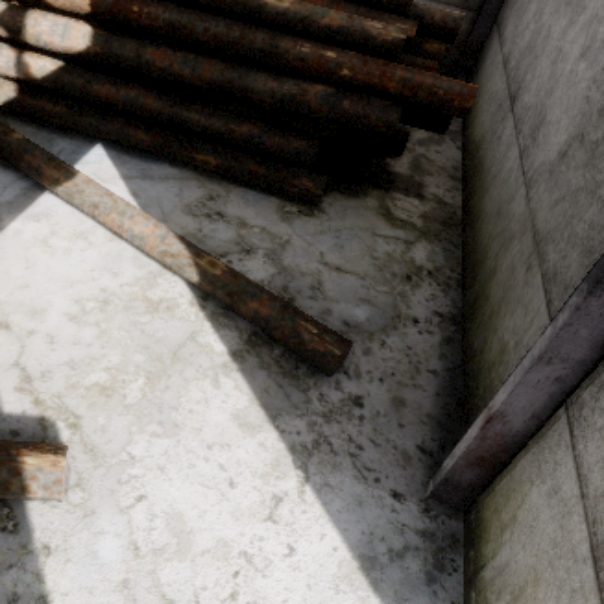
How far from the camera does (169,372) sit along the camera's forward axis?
14.0 ft

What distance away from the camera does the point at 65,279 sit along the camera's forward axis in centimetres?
467

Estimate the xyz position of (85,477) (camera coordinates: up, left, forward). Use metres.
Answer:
(-1.08, 1.34, 3.49)

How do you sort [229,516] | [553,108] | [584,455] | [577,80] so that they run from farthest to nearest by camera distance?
[553,108] > [577,80] > [229,516] > [584,455]

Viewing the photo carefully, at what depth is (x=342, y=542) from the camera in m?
3.73

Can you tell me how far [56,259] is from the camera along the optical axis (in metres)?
4.81

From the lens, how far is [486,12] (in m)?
9.33

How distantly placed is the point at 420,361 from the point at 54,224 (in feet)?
11.2

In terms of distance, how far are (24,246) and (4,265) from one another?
0.98 ft

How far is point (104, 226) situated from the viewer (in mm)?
5312

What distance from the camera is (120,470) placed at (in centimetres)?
360

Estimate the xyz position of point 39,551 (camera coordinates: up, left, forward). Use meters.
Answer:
(-1.39, 1.46, 3.10)

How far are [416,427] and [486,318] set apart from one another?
3.61 feet

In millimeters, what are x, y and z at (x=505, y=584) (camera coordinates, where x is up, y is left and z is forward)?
(-1439, -991, 3323)

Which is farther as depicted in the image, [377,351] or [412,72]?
[412,72]

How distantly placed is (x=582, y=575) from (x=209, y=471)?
2023mm

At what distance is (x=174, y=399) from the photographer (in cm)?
411

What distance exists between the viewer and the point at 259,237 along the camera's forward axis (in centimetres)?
582

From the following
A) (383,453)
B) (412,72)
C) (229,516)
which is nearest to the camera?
(229,516)

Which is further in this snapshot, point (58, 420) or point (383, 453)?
point (383, 453)

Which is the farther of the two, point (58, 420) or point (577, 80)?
point (577, 80)

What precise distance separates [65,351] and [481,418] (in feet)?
9.15

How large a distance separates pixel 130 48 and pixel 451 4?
5.71m
